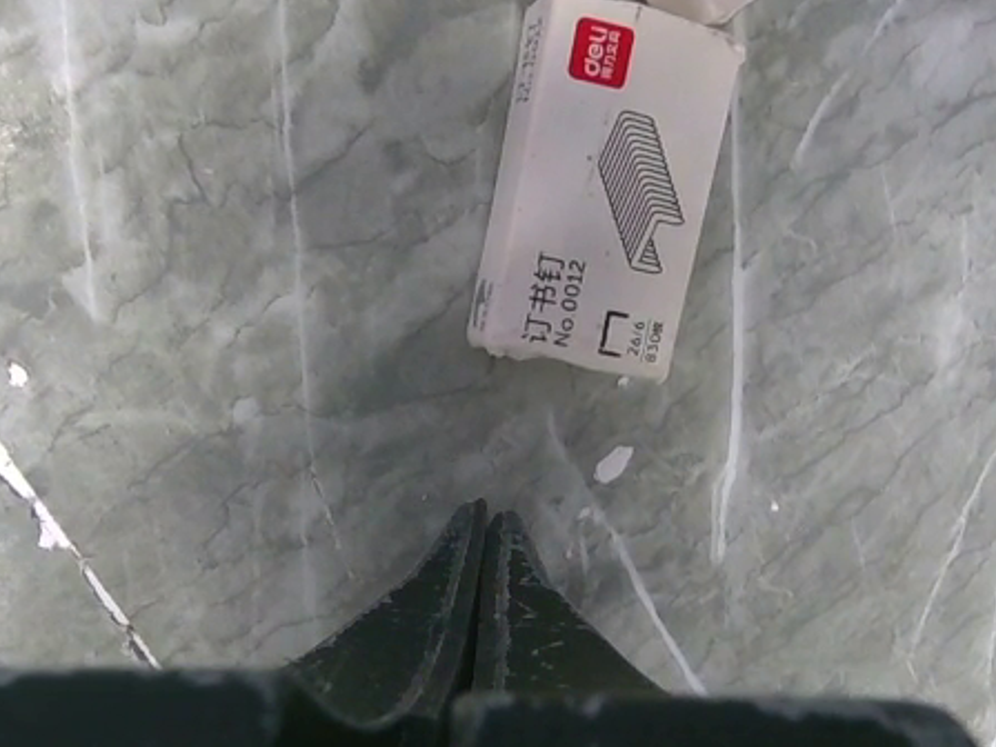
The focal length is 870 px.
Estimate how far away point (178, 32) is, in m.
0.12
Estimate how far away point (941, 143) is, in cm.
16.7
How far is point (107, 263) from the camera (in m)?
0.12
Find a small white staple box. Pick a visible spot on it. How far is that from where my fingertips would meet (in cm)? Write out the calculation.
Where the fingertips would meet: at (491, 527), depth ~ 14.9 cm
Small white staple box: at (621, 101), depth ~ 12.5 cm
Ahead = object depth - fingertip depth = 12.5 - 14.9 = -2.4 cm
Right of the fingertips ~ 2.0 cm
Down from the fingertips ~ -6.4 cm
Total distance = sqrt(ahead**2 + right**2 + down**2) = sqrt((-2.4)**2 + 2.0**2 + (-6.4)**2) = 7.1 cm
